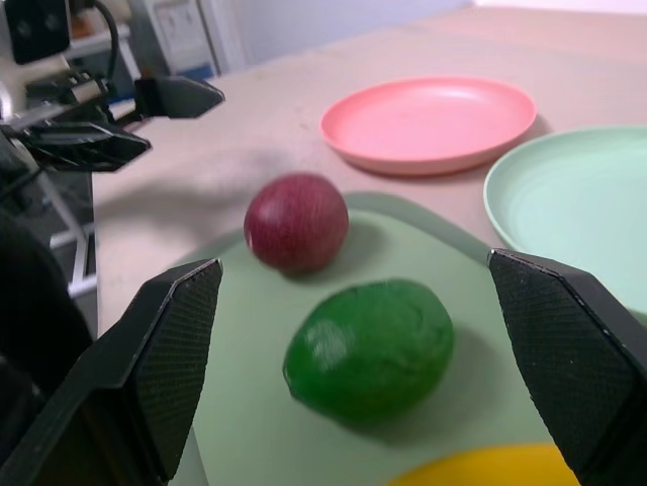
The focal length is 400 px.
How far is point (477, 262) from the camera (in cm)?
23.2
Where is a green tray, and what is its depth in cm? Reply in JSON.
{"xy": [268, 303], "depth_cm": 24.0}
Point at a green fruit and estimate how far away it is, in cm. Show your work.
Location: (374, 346)
Edges: (291, 392), (447, 314)
Size in the image = √((447 − 291)² + (392 − 314)²) = 174 px
Real size ≈ 6.9 cm
Distance from the camera = focal length × real size ÷ size in the image = 400 × 6.9 ÷ 174 = 15.9 cm
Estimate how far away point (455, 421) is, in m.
0.164
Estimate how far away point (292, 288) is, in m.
0.245
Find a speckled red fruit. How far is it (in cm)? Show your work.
Location: (297, 217)
Edges: (261, 260), (334, 187)
Size in the image = √((334 − 261)² + (260 − 187)²) = 103 px
Real size ≈ 6.0 cm
Distance from the camera = focal length × real size ÷ size in the image = 400 × 6.0 ÷ 103 = 23.3 cm
